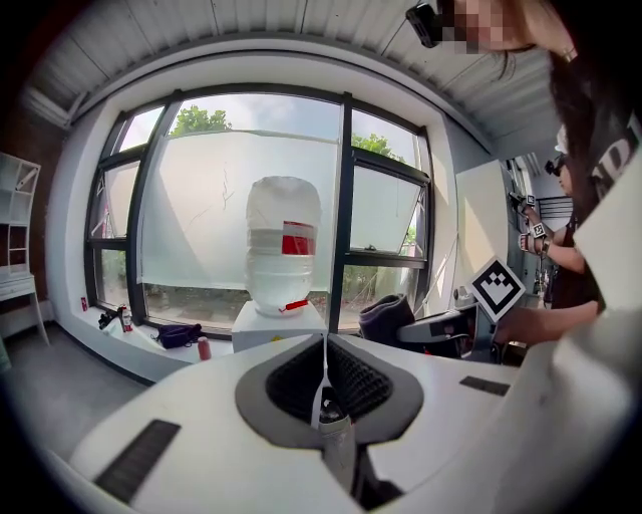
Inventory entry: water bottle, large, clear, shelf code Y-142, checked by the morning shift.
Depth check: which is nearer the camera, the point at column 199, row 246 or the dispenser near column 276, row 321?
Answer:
The dispenser near column 276, row 321.
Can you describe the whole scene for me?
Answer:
This is a wide, round-edged view of a room with a large dark-framed window and a pale corrugated ceiling. A large clear water bottle with a red label stands in front of the window, with a few small items along the sill. People with square black-and-white markers near their hands are on the right, and a white and black gripper fills the bottom of the view.
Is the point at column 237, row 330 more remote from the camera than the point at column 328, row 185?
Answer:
No.
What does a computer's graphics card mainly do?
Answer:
It mainly produces the images that are shown on the screen.
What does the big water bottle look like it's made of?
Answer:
It looks like it is made of clear plastic.
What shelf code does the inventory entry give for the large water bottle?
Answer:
The shelf code given is Y-142.
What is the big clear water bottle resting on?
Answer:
A white box-shaped base
